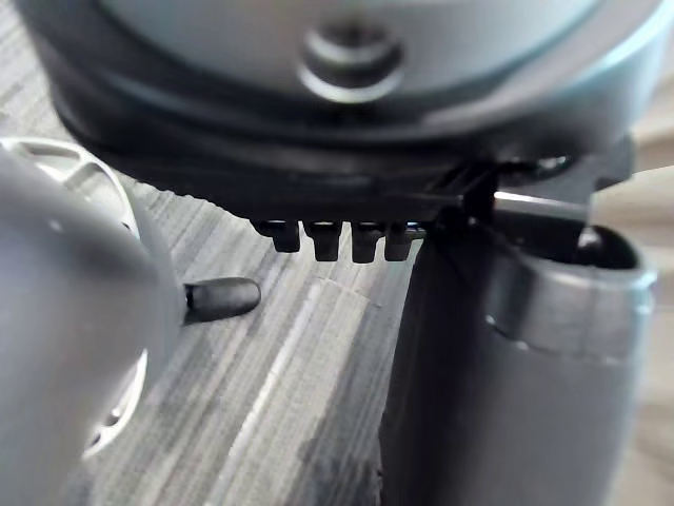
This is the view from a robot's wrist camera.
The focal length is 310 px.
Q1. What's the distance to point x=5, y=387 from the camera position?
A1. about 114 mm

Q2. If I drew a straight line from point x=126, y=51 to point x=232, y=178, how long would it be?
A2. about 23 mm

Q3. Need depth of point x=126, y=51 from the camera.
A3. about 44 mm

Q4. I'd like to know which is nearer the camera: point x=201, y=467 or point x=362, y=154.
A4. point x=362, y=154

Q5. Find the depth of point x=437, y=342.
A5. about 65 mm

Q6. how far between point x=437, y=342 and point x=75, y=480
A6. about 681 mm

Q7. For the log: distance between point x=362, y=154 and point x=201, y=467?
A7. about 632 mm

